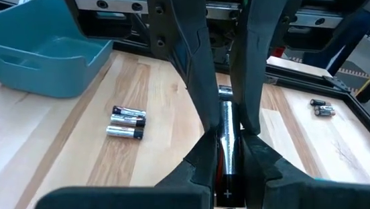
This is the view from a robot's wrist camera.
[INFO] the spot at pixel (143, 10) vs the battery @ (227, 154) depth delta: 4.0 centimeters.
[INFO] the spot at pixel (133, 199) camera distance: 3.5 centimeters.
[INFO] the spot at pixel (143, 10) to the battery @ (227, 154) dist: 9.9 centimeters.
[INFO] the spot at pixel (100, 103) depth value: 35.3 centimeters.
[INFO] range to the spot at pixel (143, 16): 14.1 centimeters.
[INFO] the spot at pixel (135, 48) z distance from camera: 49.0 centimeters.
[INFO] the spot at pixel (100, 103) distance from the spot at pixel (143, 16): 24.3 centimeters.
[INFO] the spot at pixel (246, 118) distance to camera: 10.1 centimeters.
